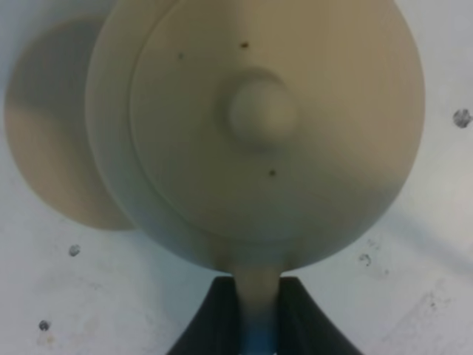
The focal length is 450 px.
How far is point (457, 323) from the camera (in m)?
0.233
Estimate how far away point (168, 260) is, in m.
0.252
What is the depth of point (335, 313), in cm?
24.3
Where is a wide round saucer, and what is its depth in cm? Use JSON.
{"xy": [52, 148], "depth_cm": 24.3}
